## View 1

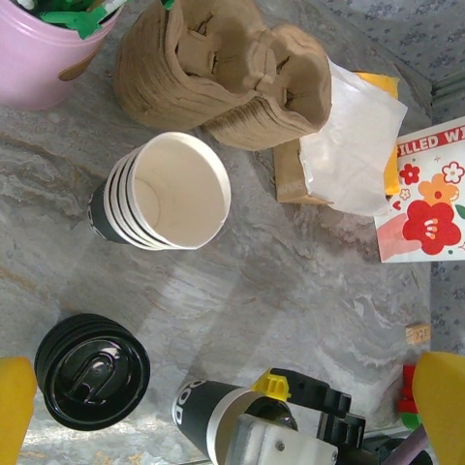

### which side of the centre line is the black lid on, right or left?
Left

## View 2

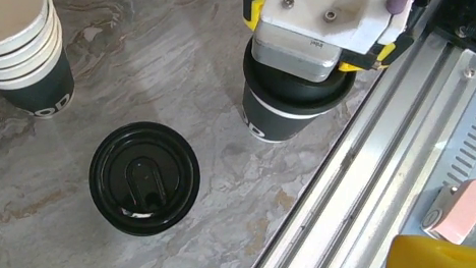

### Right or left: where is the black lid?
Left

